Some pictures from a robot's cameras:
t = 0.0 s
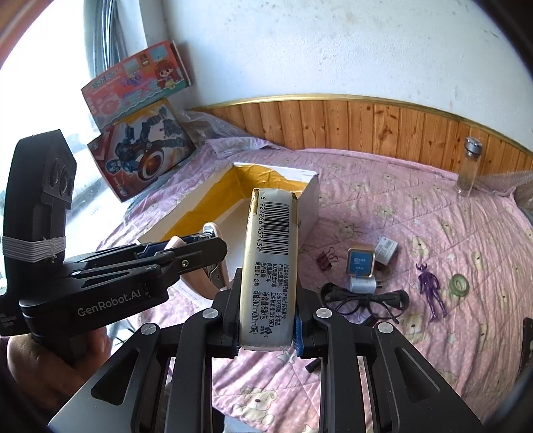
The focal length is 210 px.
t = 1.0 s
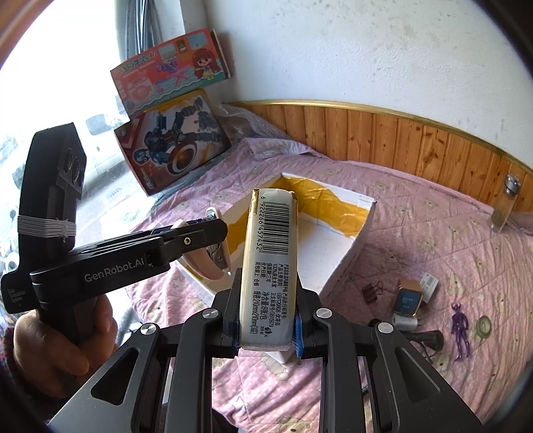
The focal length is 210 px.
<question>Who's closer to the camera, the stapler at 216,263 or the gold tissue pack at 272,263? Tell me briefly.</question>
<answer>The gold tissue pack is nearer.</answer>
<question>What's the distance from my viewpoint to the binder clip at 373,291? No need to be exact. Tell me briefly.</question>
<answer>It's roughly 314 mm from the lens.</answer>
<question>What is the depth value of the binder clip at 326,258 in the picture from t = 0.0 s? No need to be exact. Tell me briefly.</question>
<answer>The depth is 364 mm.</answer>
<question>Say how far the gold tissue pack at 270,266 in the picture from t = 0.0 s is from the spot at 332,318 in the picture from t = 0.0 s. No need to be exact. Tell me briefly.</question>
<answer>Around 35 mm.</answer>
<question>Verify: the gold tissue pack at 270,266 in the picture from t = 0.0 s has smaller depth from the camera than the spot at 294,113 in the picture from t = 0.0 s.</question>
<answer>yes</answer>
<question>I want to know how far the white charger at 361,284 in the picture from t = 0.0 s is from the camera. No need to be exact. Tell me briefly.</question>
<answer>Depth: 296 mm.</answer>
